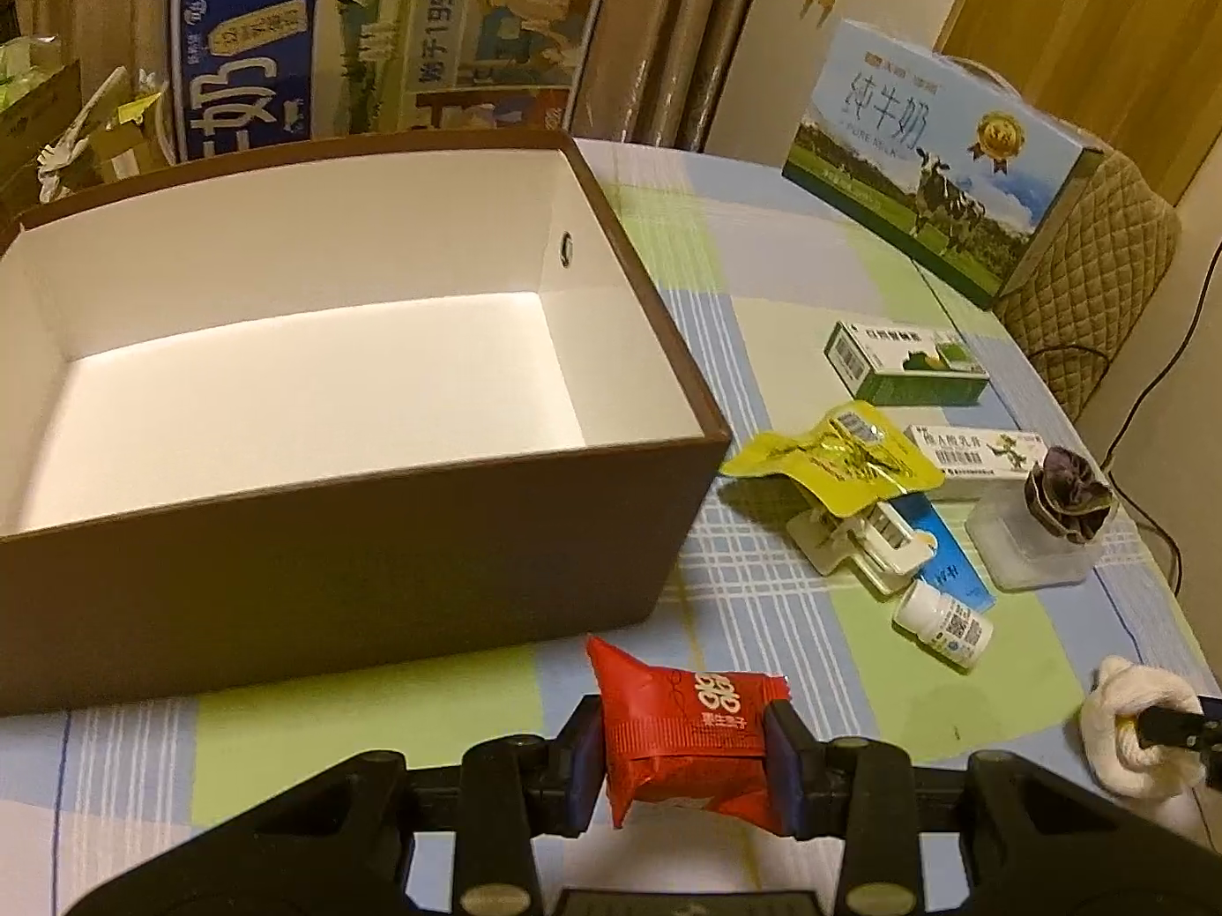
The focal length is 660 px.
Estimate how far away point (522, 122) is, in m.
0.38
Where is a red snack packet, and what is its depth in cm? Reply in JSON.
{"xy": [683, 735], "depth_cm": 13.4}
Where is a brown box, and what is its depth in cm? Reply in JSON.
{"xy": [320, 409], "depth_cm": 30.7}
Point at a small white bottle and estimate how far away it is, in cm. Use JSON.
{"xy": [957, 632], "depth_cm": 30.5}
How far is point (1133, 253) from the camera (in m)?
0.73
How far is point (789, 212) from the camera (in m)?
0.59
